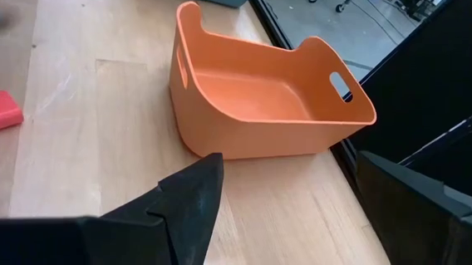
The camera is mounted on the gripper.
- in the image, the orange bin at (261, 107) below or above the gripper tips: Above
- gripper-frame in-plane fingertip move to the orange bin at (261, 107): 1.5cm left, 4.7cm down
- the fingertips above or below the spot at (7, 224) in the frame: Above
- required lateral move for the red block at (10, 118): Left
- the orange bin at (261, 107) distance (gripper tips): 21.7cm
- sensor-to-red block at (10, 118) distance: 17.9cm
